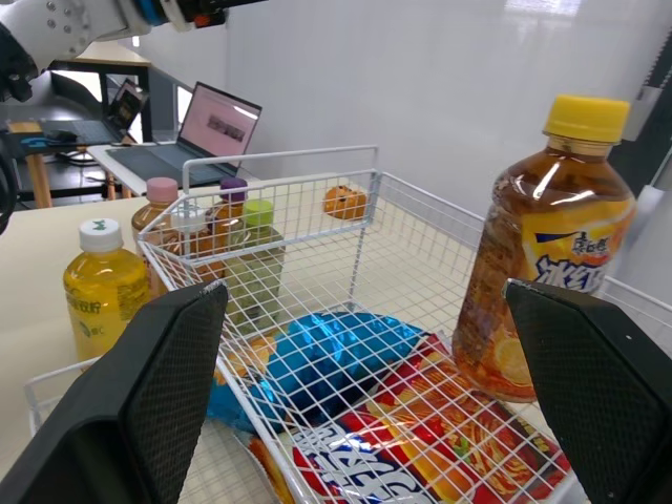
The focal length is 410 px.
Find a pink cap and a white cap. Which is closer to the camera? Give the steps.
Pink cap: pixel (162, 188), depth ≈ 39.5 cm
White cap: pixel (99, 233), depth ≈ 31.2 cm
Comparison: 31.2 < 39.5
Closer: white cap
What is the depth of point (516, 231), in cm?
18.2
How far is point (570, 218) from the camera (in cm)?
16.9
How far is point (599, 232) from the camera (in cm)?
16.9
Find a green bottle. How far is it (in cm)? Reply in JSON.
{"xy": [253, 273], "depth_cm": 37.8}
